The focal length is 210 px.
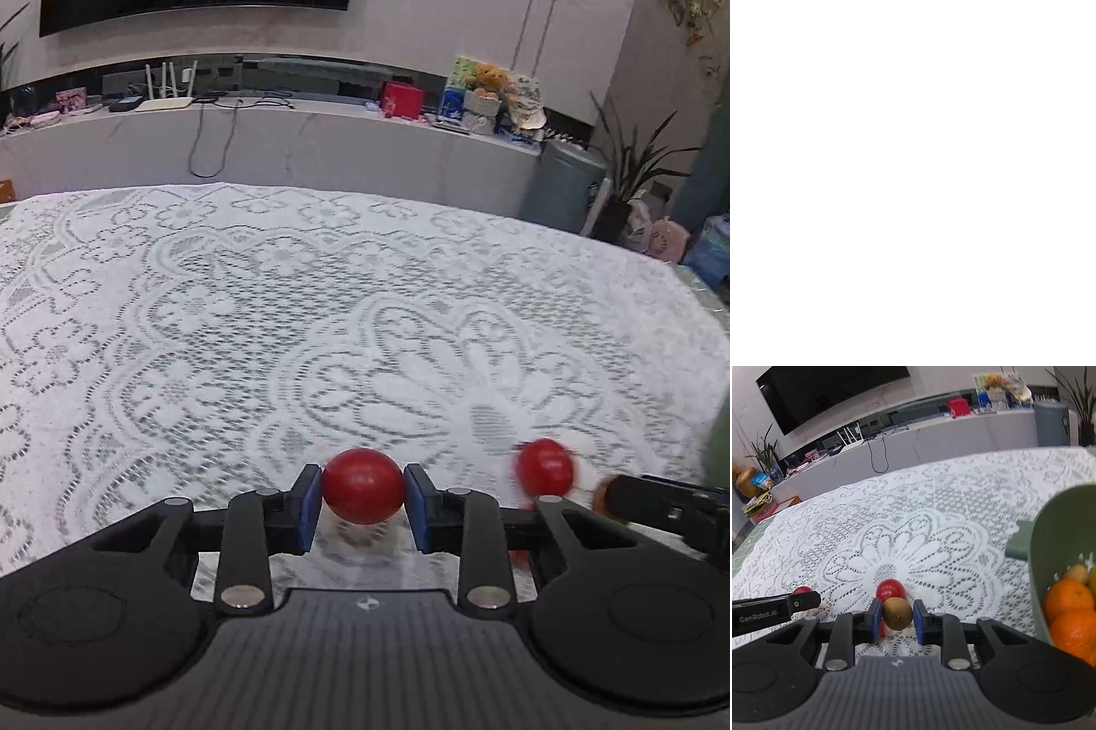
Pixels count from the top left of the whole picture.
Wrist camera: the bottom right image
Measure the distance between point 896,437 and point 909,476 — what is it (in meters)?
1.097

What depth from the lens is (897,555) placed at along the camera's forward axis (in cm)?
26.4

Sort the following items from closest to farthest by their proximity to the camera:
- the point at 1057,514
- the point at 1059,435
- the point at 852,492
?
the point at 1057,514 < the point at 852,492 < the point at 1059,435

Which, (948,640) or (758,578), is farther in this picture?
(758,578)

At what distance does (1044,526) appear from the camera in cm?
13.0

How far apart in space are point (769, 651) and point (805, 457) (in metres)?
2.182

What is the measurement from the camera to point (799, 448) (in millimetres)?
1643

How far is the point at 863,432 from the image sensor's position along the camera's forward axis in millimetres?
1492

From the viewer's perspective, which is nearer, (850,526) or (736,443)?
(850,526)

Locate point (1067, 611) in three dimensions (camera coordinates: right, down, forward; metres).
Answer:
(0.095, 0.038, 0.098)

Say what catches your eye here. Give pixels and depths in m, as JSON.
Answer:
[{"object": "brown kiwi", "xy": [898, 614], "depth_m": 0.133}, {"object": "green basket", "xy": [1038, 539], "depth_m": 0.124}]

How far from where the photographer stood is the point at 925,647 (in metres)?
0.168

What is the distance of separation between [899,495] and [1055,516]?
0.289 m

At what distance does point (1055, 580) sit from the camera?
0.164 metres

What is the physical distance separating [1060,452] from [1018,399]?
1.267m

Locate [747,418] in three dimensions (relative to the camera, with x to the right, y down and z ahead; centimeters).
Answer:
(-163.7, -134.5, 129.1)

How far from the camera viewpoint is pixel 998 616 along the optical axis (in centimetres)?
16.8

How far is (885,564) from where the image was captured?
0.256 metres
